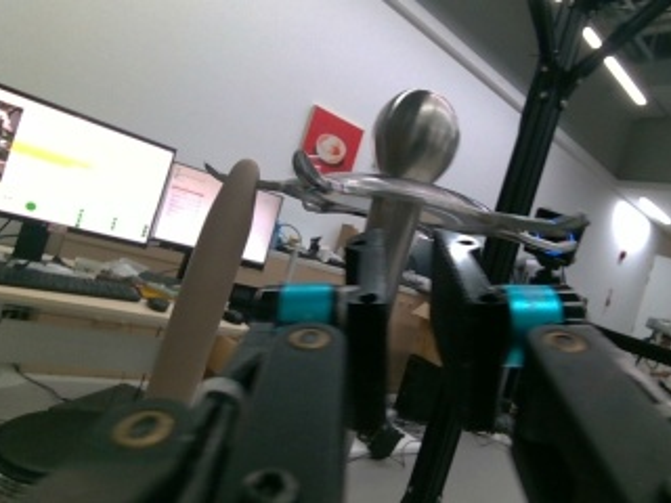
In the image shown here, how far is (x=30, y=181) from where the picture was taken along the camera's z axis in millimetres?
1376

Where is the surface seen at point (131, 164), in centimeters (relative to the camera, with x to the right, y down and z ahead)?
(-66.3, -28.4, 152.6)

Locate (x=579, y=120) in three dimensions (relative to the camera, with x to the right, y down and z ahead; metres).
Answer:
(2.740, -1.469, 4.908)

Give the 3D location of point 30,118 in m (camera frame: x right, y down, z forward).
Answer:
(-0.862, -0.377, 1.339)

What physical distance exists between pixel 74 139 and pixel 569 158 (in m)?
4.929

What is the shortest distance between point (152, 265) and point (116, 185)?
0.627 m

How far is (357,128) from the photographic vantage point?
11.208 feet

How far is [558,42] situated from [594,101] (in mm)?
4478

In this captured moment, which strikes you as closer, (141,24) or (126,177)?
(126,177)

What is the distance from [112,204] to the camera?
1.519m

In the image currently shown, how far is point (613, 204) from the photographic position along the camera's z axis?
5.509 metres

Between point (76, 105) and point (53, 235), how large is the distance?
1.068 meters

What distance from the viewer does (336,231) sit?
3.387 meters

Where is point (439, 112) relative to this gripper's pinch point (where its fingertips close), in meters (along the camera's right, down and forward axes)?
(0.019, -0.056, 0.044)

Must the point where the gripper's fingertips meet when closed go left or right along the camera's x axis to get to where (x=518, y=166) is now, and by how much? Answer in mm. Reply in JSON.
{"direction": "right", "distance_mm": 532}

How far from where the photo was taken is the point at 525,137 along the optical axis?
132.9cm

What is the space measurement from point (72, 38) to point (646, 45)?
207.58 inches

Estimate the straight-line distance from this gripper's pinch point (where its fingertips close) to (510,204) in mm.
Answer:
1325

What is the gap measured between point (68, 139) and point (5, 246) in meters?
0.499

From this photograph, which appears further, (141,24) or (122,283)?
(141,24)

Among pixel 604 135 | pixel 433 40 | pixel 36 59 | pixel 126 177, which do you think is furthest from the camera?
pixel 604 135

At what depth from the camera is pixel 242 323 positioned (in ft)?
5.122

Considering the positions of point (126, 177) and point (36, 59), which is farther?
point (36, 59)

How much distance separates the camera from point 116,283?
1.530m

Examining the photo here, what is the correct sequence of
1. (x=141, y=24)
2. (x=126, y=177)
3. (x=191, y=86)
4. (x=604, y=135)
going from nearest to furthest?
1. (x=126, y=177)
2. (x=141, y=24)
3. (x=191, y=86)
4. (x=604, y=135)

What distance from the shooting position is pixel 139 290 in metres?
1.561

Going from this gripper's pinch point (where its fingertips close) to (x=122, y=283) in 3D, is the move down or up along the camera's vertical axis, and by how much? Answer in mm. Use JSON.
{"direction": "down", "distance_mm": 101}
